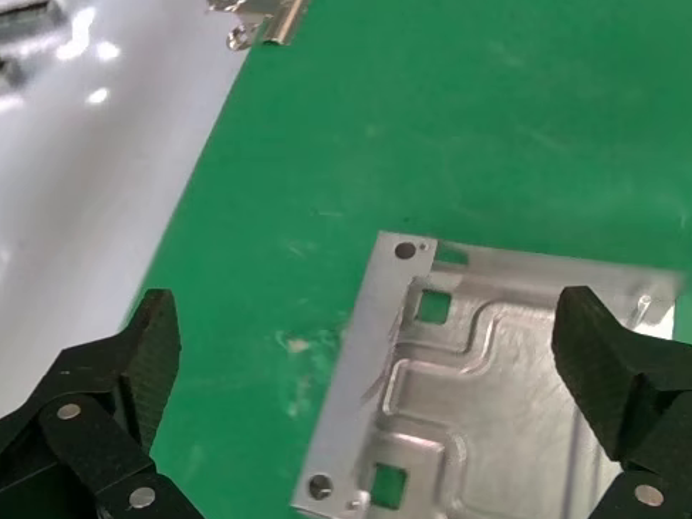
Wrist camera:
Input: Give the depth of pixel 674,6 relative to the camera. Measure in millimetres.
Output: 313 mm or so.
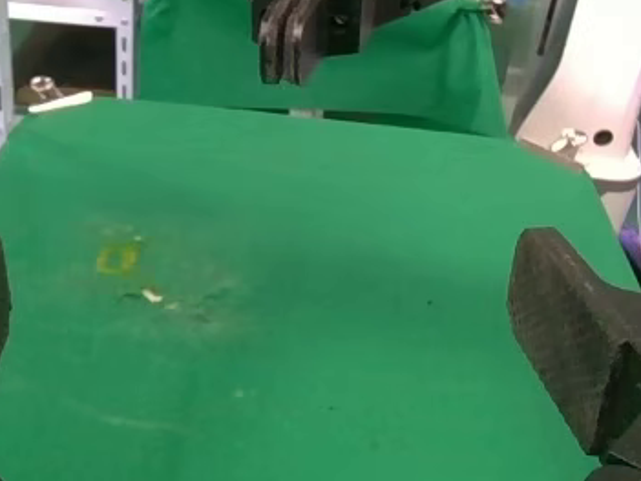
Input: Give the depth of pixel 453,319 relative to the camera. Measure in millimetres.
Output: 623 mm or so.
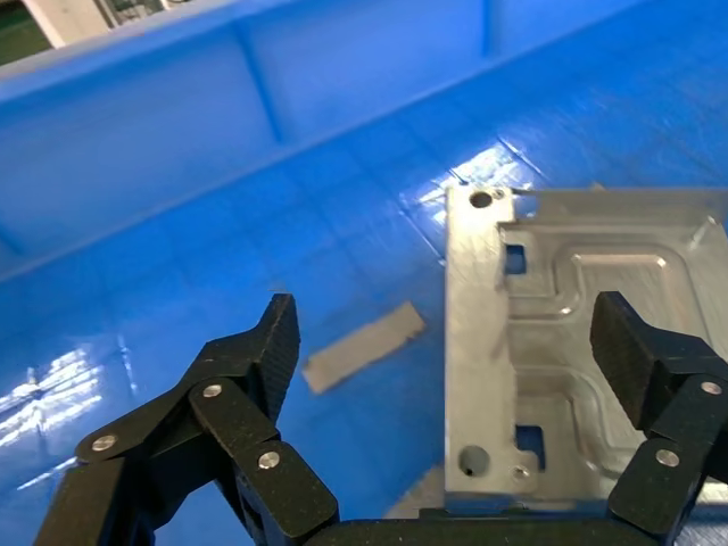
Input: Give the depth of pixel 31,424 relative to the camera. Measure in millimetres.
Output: 253 mm or so.
